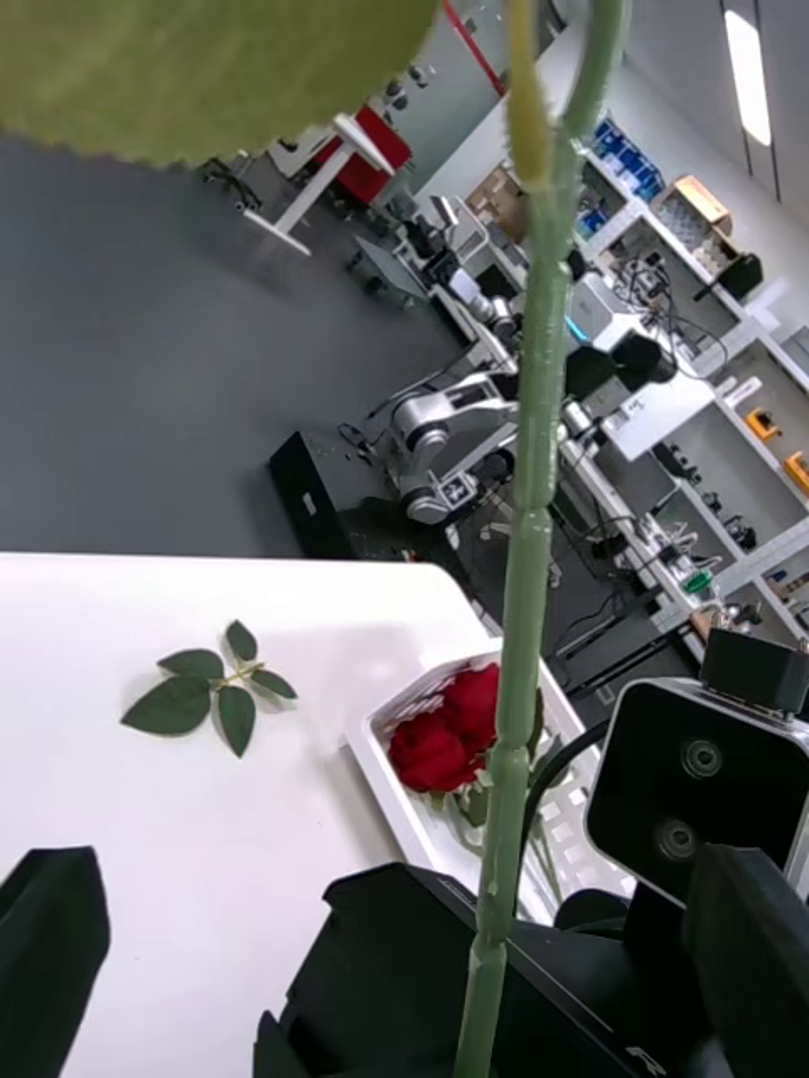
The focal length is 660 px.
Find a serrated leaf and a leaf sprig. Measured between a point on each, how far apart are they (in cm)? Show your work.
Serrated leaf: at (176, 704), depth ≈ 48.8 cm
Leaf sprig: at (192, 686), depth ≈ 50.8 cm
Gap across the image ≈ 1.2 cm
Depth gap = 50.8 − 48.8 = 2.0 cm
Distance = √(gap across the image² + depth gap²) = √(1.2² + 2.0²) = 2.3 cm
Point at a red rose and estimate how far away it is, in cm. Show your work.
Position in the image: (422, 753)
Opposite edges: (403, 721), (455, 787)
Apparent span = √((455 − 403)² + (787 − 721)²) = 84 px
True span ≈ 8.0 cm
Depth = focal length × true span / apparent span = 660 × 8.0 / 84 = 62.9 cm
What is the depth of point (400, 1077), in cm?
12.6
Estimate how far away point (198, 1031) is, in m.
0.37
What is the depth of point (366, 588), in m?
0.81
